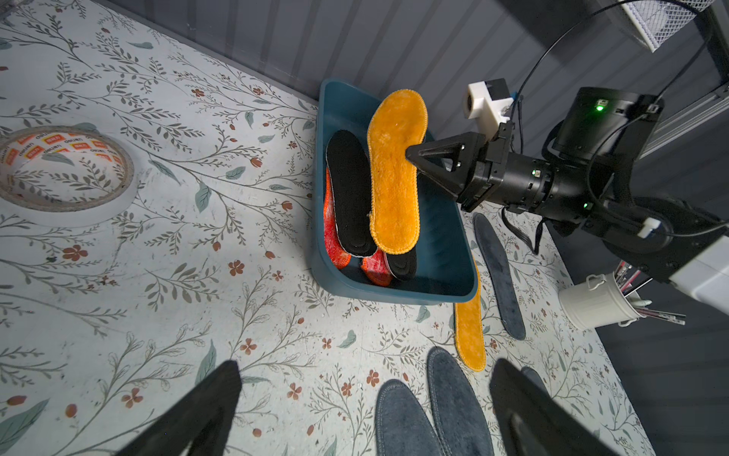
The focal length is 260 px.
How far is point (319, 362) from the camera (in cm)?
27.7
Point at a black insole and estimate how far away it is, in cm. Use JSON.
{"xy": [347, 162], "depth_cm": 41.6}
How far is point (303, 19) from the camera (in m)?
0.42
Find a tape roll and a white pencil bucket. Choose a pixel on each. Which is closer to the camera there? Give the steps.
Tape roll: at (69, 173), depth ≈ 24.4 cm
White pencil bucket: at (593, 301), depth ≈ 54.5 cm
Compare the depths: 24.4 < 54.5
Closer to the camera: tape roll
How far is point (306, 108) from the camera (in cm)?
46.7
